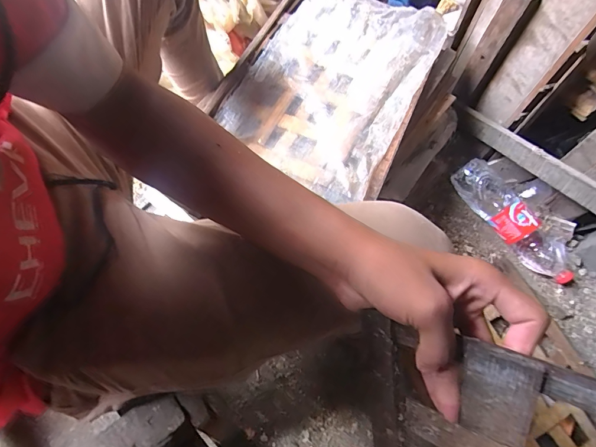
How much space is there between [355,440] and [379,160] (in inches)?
21.37

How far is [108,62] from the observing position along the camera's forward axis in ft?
0.89

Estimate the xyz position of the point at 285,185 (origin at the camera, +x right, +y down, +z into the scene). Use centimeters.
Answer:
(-0.9, -2.9, 26.7)

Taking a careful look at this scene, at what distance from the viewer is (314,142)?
61.1cm

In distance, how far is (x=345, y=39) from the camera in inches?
27.97

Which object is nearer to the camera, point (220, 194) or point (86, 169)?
point (220, 194)

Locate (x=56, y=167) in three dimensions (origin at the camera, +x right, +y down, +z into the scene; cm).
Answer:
(-26.0, -6.0, 37.7)

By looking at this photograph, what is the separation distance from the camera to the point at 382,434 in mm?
306

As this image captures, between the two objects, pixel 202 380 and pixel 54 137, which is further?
pixel 54 137

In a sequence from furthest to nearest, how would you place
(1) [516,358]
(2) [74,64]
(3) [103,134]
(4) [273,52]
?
(4) [273,52] > (3) [103,134] > (2) [74,64] > (1) [516,358]

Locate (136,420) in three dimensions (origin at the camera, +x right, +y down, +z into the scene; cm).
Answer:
(-16.5, 20.1, 36.0)

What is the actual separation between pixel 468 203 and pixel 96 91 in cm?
79.0

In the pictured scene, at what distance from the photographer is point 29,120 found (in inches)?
15.58

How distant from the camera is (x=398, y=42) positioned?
2.283ft

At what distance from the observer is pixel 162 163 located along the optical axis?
294 mm

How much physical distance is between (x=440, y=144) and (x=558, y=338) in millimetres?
482

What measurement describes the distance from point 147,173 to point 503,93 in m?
0.76

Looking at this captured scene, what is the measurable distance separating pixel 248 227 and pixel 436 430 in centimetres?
21.4

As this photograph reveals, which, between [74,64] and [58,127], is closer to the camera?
[74,64]

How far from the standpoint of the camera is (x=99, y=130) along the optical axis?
0.979ft

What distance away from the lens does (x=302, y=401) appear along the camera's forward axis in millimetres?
715

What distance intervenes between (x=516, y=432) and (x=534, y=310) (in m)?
0.08

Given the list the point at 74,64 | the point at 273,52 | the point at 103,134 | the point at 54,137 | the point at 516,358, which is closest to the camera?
the point at 516,358
